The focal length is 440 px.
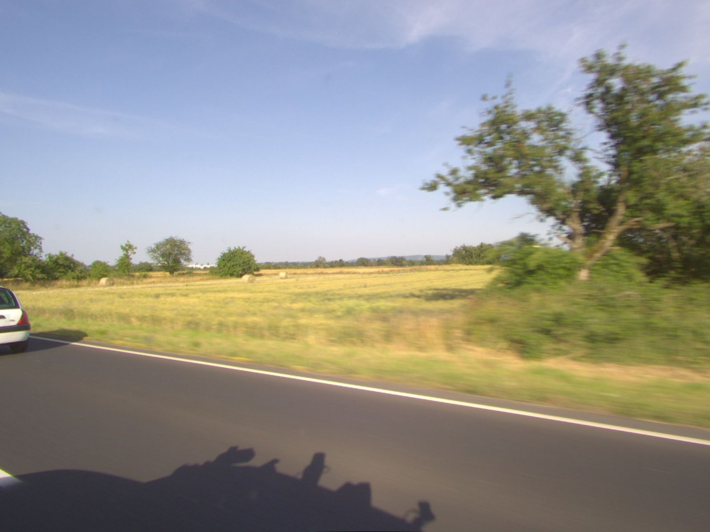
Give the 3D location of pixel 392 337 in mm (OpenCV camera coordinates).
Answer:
(952, 1737, 11020)

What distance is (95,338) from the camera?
35.0ft

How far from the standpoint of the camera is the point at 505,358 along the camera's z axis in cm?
890

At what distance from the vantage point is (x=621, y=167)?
1576 centimetres

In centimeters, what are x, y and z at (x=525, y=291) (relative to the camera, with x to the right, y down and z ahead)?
(522, 75, 1317)

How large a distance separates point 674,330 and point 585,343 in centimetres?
195

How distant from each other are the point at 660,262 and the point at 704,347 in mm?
14136

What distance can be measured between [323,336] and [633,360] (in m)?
7.42

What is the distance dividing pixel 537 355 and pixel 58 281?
72138mm

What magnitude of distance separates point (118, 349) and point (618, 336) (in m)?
10.2

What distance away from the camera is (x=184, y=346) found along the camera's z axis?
9125 millimetres

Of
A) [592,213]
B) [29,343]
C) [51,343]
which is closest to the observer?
[29,343]

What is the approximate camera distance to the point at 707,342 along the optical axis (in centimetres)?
780

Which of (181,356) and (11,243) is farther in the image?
(11,243)

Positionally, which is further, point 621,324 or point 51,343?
point 51,343

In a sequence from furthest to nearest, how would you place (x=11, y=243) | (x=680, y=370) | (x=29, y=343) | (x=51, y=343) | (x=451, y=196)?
(x=11, y=243) → (x=451, y=196) → (x=51, y=343) → (x=29, y=343) → (x=680, y=370)

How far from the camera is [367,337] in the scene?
36.9ft

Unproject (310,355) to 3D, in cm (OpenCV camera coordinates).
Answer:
(-86, 168, 847)

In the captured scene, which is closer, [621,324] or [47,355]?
[47,355]

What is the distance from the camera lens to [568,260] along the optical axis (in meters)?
14.1

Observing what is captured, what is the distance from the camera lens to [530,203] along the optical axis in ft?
45.7

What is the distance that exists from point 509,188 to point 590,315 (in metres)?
6.38

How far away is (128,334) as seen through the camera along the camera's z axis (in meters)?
10.6
